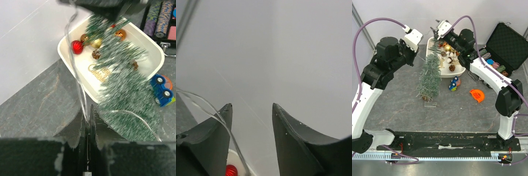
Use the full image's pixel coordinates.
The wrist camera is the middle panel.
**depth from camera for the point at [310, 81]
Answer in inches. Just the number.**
16.5

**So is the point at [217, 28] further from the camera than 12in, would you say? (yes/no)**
Yes.

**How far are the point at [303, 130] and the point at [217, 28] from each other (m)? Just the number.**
0.551

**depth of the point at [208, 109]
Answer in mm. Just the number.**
604

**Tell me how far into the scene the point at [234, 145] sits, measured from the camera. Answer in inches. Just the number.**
21.8

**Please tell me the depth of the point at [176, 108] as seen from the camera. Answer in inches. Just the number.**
24.4

